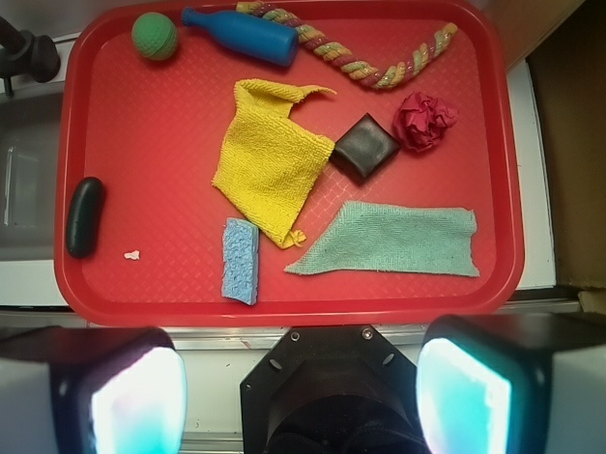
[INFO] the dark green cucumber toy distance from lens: 26.2cm.
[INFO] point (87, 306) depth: 26.3cm.
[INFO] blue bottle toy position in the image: (242, 33)
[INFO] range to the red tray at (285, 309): 26.8cm.
